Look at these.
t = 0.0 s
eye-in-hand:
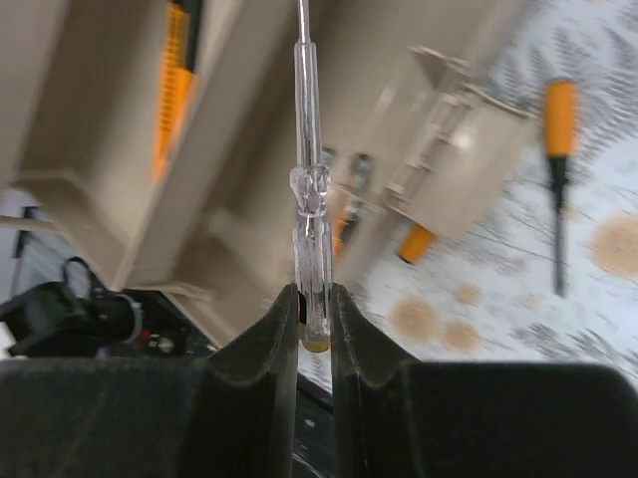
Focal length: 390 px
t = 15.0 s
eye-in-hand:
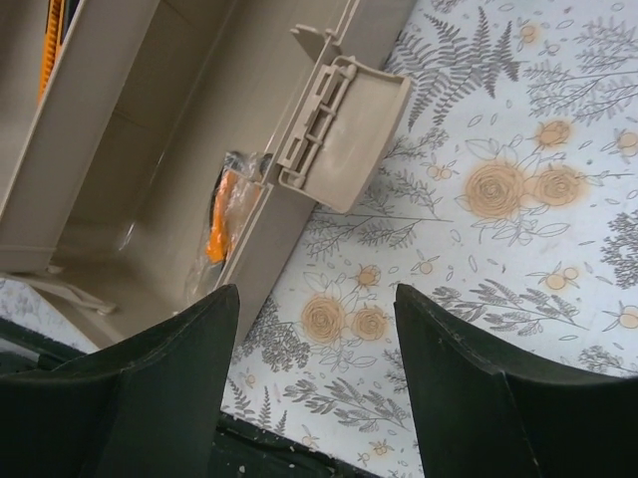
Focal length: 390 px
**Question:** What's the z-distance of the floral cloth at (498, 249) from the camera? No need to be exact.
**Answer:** 29 centimeters

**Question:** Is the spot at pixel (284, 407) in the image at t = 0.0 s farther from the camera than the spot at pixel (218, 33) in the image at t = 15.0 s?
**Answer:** nope

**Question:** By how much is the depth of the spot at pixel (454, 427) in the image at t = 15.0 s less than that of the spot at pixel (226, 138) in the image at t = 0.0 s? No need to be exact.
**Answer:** 18 centimeters

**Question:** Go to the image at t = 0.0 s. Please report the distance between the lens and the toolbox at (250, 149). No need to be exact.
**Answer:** 43 centimeters

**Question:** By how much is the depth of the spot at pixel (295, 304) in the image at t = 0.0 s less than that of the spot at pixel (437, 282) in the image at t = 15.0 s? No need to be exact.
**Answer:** 18 centimeters

